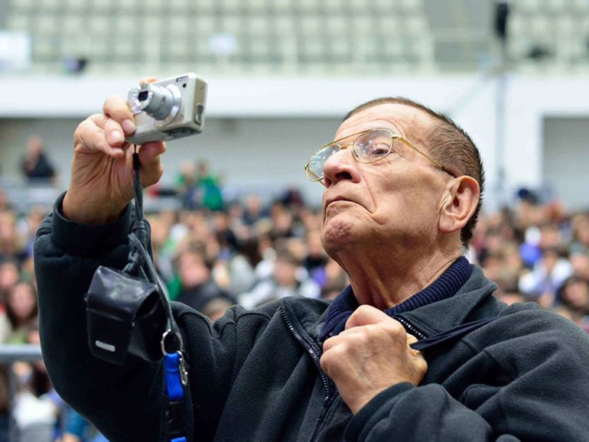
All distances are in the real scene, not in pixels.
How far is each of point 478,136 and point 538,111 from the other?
1.14m

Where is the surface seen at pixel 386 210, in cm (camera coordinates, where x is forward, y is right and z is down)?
(204, 19, -2)

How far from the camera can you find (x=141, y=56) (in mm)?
17328

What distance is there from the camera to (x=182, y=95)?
1.75m

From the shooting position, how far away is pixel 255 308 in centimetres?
223

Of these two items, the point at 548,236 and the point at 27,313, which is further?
the point at 548,236

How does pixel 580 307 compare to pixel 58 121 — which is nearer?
pixel 580 307

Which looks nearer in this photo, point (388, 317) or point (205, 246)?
point (388, 317)

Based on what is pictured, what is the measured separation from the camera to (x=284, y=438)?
6.40 ft

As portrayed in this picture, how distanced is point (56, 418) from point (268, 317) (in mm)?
2167

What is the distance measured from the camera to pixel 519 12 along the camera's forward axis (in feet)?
60.8

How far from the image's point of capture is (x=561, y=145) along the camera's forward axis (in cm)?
1716

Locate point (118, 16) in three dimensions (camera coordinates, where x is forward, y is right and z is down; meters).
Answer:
(18.42, -3.26, -3.79)

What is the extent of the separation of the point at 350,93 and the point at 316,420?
14.6 metres

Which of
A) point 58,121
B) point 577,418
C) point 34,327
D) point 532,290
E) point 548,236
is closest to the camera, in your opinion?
point 577,418

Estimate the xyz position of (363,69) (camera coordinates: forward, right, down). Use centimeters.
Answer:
(1684, 117, -257)

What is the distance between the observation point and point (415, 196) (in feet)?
6.88

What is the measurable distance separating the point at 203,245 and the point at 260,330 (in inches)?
200

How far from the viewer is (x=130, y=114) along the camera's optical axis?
1836 mm

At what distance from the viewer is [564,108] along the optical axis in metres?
16.5

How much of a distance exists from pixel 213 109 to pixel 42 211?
5468 mm

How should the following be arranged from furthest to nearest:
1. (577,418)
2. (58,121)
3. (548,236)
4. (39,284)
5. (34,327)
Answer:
(58,121) > (548,236) > (34,327) > (39,284) > (577,418)

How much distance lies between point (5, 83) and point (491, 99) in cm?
798
